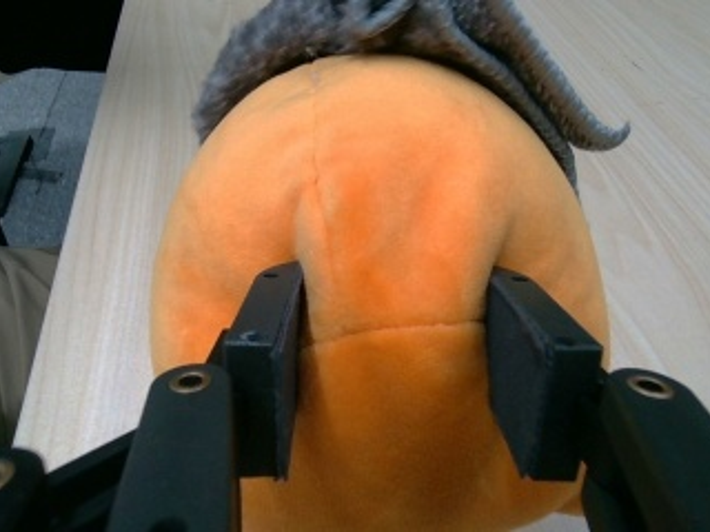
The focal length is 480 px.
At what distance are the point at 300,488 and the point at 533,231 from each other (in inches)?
2.68

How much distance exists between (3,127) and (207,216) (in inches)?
63.30

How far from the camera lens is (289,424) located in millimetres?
81

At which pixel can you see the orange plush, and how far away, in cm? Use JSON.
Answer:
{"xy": [382, 200], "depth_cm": 8.9}

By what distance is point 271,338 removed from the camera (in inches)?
2.77

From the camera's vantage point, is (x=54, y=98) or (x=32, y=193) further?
(x=54, y=98)

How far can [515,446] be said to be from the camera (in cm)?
7.9

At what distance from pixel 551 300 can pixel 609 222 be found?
0.560 ft

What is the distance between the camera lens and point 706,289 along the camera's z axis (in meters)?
0.207

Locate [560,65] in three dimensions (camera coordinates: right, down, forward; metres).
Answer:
(0.136, -0.134, 0.323)

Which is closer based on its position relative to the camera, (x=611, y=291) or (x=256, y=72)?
(x=256, y=72)

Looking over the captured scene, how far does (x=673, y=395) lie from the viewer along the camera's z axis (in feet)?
0.210

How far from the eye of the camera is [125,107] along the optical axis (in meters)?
0.276

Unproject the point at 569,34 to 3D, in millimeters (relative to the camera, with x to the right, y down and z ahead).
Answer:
(155, -169, 353)

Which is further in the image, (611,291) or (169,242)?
(611,291)

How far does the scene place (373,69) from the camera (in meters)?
0.103

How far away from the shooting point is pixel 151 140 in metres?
0.257
